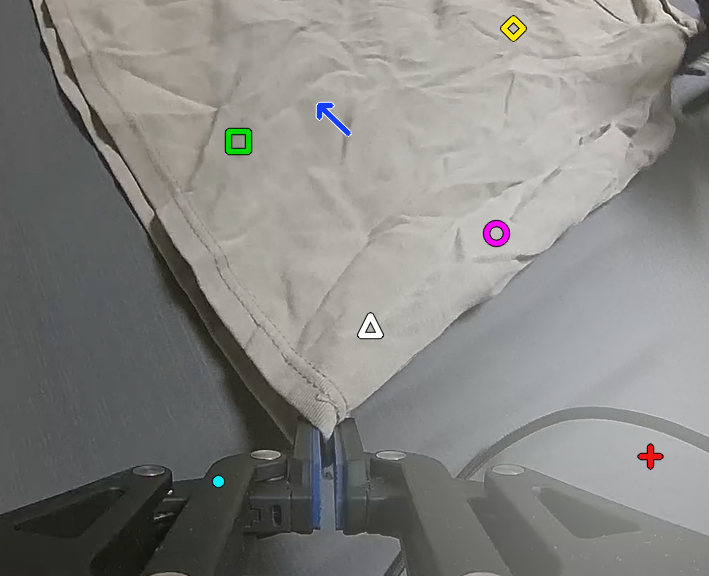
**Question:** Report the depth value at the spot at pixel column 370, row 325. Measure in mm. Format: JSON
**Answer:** {"result_mm": 196}

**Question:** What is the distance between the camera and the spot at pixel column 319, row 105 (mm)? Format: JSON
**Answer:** {"result_mm": 230}

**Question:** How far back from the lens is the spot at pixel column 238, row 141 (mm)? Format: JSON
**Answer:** {"result_mm": 214}

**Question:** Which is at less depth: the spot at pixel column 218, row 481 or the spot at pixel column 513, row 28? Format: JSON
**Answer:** {"result": "spot at pixel column 218, row 481"}

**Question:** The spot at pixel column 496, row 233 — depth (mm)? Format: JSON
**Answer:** {"result_mm": 228}

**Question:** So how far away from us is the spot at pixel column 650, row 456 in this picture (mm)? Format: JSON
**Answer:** {"result_mm": 219}

